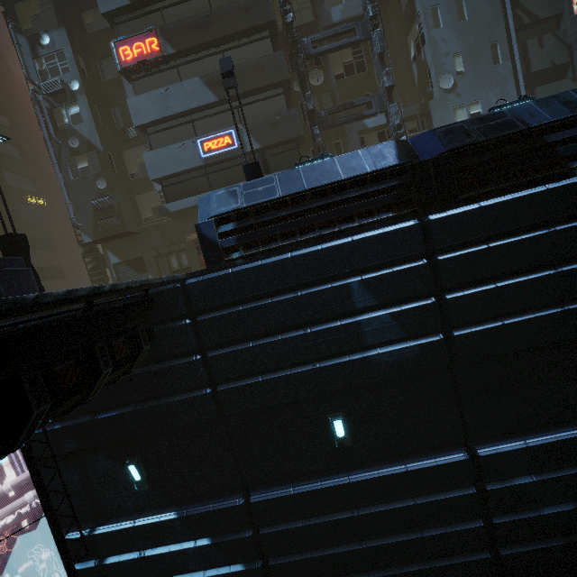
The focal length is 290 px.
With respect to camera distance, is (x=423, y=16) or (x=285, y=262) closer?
(x=285, y=262)

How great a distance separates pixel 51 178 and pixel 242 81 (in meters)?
27.5

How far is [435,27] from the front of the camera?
17.7m

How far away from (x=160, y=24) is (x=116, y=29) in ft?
8.10

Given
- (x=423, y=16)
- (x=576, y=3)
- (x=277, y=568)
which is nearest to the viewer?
(x=277, y=568)

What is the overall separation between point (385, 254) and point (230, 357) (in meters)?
4.55

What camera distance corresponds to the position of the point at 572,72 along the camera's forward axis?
1889cm

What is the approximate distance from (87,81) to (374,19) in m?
17.7

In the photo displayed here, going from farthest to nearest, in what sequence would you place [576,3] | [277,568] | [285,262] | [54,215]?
[576,3]
[54,215]
[277,568]
[285,262]

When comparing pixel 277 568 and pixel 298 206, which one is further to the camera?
pixel 277 568

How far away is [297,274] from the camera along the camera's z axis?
695 centimetres

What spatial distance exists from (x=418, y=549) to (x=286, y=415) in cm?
495

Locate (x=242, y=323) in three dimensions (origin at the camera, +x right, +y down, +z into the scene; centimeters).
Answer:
(-115, 86, 715)

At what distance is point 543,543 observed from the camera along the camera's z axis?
7449 millimetres

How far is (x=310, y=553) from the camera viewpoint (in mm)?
7797

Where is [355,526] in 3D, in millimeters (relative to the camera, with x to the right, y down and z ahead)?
(1767, 6250, 7590)

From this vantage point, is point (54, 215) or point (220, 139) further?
point (54, 215)

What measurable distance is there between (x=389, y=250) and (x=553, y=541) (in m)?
8.66

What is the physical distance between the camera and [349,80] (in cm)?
1952

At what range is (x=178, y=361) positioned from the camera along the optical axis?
24.2 ft

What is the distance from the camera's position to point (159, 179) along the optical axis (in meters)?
16.6

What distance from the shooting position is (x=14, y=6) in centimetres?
1723

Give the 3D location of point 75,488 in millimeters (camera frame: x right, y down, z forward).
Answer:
(-5982, 5602, 8094)
